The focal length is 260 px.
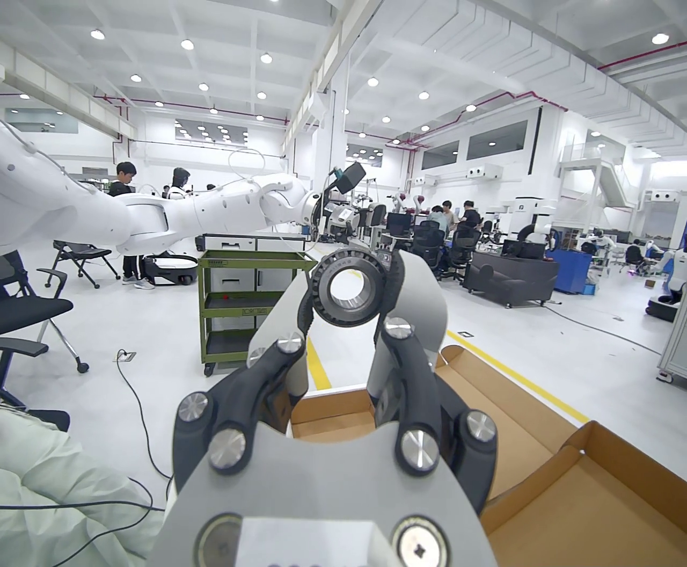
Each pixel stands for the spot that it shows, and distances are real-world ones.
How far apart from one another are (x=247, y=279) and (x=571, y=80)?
5.287m

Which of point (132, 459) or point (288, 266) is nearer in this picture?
point (132, 459)

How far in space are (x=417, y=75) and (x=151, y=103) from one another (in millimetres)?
6363

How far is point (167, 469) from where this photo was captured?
1.001 metres

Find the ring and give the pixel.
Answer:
(348, 290)

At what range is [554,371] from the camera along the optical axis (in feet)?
6.036

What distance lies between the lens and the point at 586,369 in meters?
1.875

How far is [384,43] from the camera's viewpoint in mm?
3490

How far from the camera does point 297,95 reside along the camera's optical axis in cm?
584.5

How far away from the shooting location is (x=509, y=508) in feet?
1.011

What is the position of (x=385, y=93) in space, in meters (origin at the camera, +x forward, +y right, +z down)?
(5.378, 1.098, -3.803)

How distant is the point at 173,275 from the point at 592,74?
6447mm

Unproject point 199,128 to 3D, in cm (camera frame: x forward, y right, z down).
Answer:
(651.6, -347.9, -368.5)

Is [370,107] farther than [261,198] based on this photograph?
Yes

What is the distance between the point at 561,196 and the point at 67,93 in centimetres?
1081.7

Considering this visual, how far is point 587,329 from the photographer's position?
2559mm

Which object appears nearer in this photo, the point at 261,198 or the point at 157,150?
the point at 261,198

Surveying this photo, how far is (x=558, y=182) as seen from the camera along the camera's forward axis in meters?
5.315
